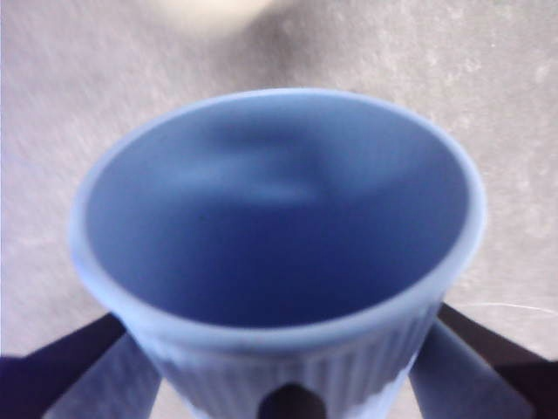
Q1. Give me the range from the camera to the spot at (200, 17). (in cm) Roughly is fine. Format: JSON
A1. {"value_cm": 18}

Q2. Give me the range from the camera to the spot at (533, 388). (in cm) Roughly is fine. Format: JSON
A2. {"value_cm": 7}

Q3. Give me the range from the camera to the spot at (347, 264). (in cm) Roughly is fine. Format: JSON
A3. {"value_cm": 13}

Q4. Give me the range from the camera to the spot at (23, 110). (in cm) Roughly is fine. Format: JSON
A4. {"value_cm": 15}

Q5. Give me the range from the camera to the spot at (544, 308). (in cm) Roughly is fine. Format: JSON
A5. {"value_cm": 40}

Q6. Give me the range from the camera to the spot at (98, 353). (in cm) Roughly is fine. Format: JSON
A6. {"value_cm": 8}

Q7. Not the pixel distance, the real one: how far is the spot at (533, 388) from the spot at (370, 257)? (in cm) Roughly is fine. Format: JSON
A7. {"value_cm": 6}

